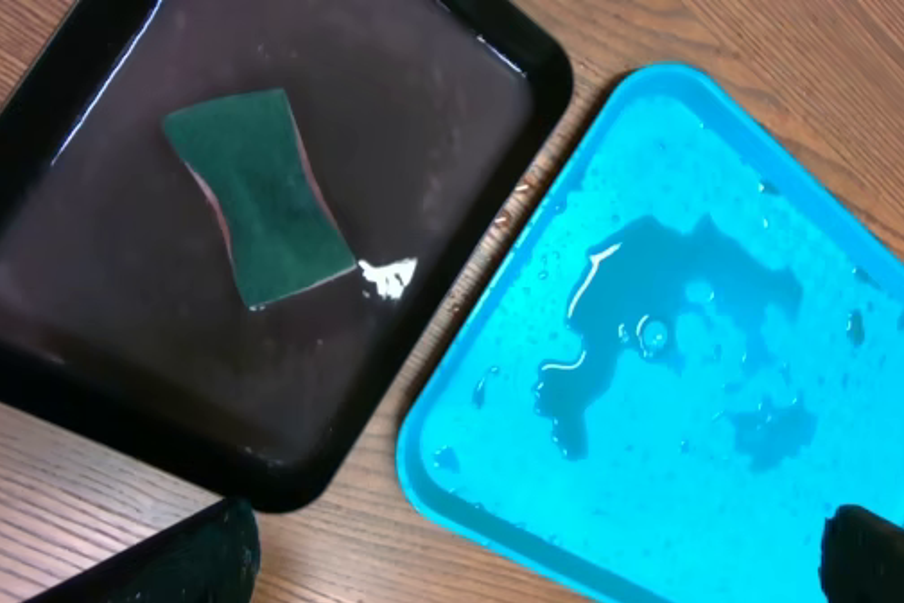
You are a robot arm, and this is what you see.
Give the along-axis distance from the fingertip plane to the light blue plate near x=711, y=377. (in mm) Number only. 262
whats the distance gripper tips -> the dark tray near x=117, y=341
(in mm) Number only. 271
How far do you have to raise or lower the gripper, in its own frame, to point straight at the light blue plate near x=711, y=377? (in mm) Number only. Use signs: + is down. 130
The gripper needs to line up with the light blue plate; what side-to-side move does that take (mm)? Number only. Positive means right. 114
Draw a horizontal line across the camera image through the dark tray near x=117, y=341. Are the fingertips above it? no
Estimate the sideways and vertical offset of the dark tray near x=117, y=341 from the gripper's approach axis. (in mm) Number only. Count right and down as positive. [-202, 57]
